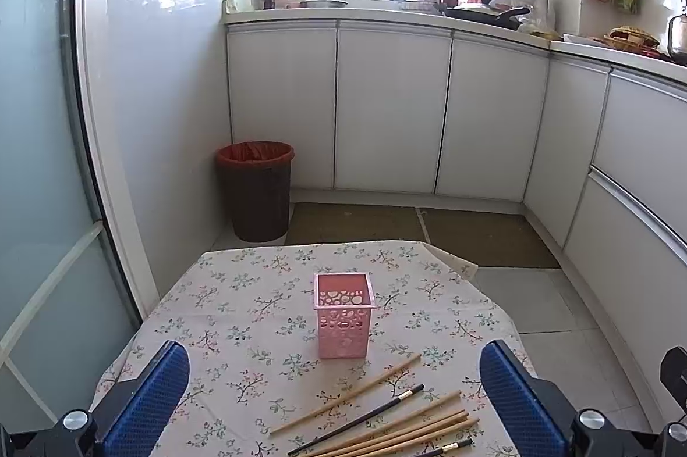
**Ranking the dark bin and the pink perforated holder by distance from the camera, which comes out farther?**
the dark bin

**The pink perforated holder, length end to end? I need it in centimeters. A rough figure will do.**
approximately 12 centimetres

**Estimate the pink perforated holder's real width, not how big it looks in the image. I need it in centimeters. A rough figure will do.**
approximately 7 centimetres

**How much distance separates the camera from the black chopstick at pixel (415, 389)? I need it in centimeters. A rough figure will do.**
approximately 44 centimetres

